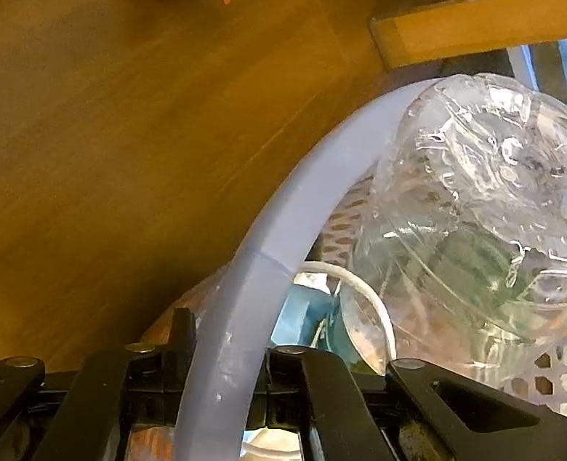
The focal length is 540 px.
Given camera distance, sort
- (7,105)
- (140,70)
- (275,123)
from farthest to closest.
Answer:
(275,123) > (140,70) > (7,105)

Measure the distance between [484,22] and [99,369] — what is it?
462 mm

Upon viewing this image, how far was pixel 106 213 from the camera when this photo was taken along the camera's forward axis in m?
0.276

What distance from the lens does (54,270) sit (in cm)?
25.2

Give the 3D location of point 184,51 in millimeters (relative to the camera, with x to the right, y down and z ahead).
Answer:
(-59, -109, 319)

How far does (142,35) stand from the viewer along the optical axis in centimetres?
29.5

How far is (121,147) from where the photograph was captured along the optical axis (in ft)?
0.930

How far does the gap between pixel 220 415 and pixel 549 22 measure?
443mm

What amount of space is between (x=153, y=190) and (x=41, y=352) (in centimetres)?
11.0

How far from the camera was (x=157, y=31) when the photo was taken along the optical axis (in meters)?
0.304

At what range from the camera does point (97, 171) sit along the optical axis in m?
0.272

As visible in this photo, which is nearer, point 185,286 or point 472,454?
point 472,454

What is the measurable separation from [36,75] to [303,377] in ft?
0.734

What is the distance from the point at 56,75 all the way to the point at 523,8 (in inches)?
14.73

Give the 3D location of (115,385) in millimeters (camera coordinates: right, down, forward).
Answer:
(-25, 24, 79)

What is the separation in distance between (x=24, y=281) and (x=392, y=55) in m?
0.407

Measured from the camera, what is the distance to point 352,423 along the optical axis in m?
0.073

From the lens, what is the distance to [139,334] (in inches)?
11.46

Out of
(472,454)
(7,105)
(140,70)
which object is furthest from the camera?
(140,70)

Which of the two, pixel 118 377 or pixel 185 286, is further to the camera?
pixel 185 286

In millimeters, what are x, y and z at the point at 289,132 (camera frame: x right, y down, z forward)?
(5, -71, 396)

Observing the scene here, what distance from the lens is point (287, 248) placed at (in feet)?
0.338

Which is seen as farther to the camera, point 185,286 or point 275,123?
point 275,123
